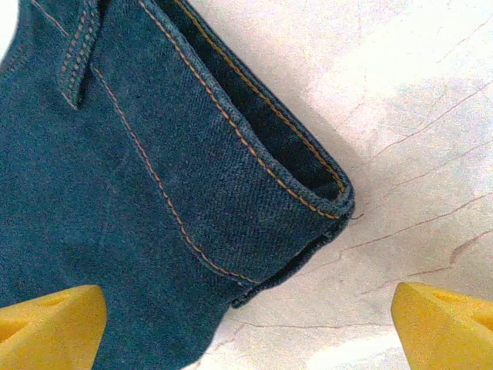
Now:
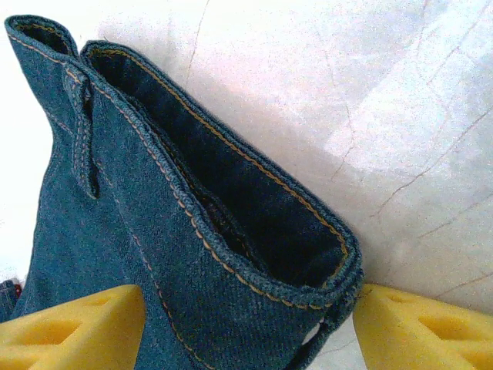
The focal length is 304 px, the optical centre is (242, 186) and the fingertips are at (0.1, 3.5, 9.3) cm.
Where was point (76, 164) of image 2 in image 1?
[67, 66]
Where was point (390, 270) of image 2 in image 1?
[367, 208]
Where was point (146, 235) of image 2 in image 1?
[163, 145]
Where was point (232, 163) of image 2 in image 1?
[245, 99]
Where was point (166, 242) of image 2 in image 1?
[193, 151]
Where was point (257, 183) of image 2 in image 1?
[267, 120]
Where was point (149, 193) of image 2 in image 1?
[177, 104]
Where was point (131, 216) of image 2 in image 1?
[142, 126]
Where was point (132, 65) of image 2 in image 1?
out of view
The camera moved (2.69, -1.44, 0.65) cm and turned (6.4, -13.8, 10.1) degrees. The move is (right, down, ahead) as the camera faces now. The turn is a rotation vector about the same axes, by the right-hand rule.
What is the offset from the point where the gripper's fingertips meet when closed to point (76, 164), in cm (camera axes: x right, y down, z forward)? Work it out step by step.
Match in image 1: (67, 66)
Lens distortion: small
Corrected for the turn = (67, 66) rotated by (-6.4, 13.8, -10.1) degrees = (145, 136)
Shift in x = 145 - 76 = 69 px
Pixels from centre = 145 - 242 = -97 px
Depth = (focal length · move right - pixels from centre · move ahead) / shift = (304 · 2.69 - (-97) · 0.65) / 69 = (817.76 - (-63.05)) / 69 = 880.81 / 69 = 12.8 cm
Right of the camera = (x - centre x) · depth / focal length = (76 - 242) · 12.8 / 304 = -7.0 cm
Down from the camera = (y - centre y) · depth / focal length = (164 - 186) · 12.8 / 304 = -0.9 cm
Offset = (right, down, depth) - fingertips = (-7.0, -0.9, 12.8) - (0.1, 3.5, 9.3) = (-7.1, -4.4, 3.5) cm
Would closing now pinch that exact spot? no
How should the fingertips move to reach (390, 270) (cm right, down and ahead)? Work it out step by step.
Match in image 1: (367, 208)
Lens distortion: small
Corrected for the turn = (367, 208) rotated by (-6.4, 13.8, -10.1) degrees = (472, 215)
Shift in x = 472 - 390 = 82 px
Pixels from centre = 472 - 242 = 230 px
Depth = (focal length · move right - pixels from centre · move ahead) / shift = (304 · 2.69 - 230 · 0.65) / 82 = (817.76 - 149.5) / 82 = 668.26 / 82 = 8.1 cm
Right of the camera = (x - centre x) · depth / focal length = (390 - 242) · 8.1 / 304 = 3.9 cm
Down from the camera = (y - centre y) · depth / focal length = (270 - 186) · 8.1 / 304 = 2.2 cm
Offset = (right, down, depth) - fingertips = (3.9, 2.2, 8.1) - (0.1, 3.5, 9.3) = (3.8, -1.3, -1.2) cm
Would closing now pinch that exact spot? maybe
